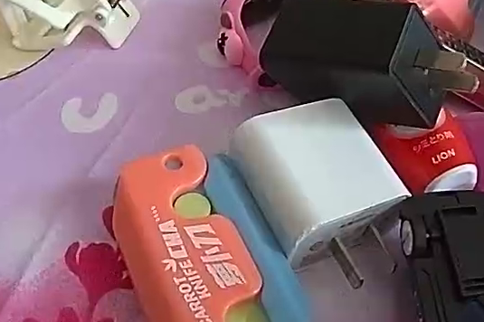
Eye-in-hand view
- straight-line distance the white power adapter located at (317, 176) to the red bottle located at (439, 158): 4.5 cm
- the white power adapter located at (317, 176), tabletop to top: 2.2 cm
